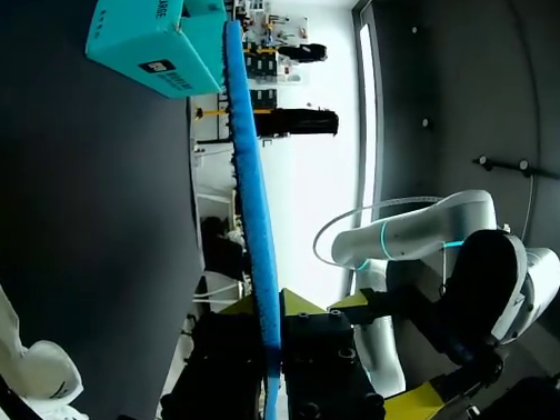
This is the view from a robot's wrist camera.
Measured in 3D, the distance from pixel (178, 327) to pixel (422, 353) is 3.6 meters.
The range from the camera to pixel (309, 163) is 3.1 meters.
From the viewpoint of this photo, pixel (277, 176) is 3.1 meters away.
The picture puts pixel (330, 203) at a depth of 3.3 meters.
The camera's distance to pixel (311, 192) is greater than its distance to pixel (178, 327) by 2.6 meters.
